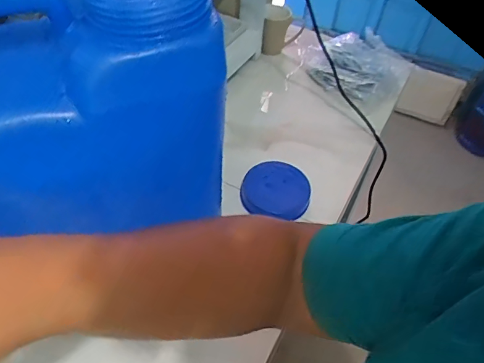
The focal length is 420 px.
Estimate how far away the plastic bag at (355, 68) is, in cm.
98.3
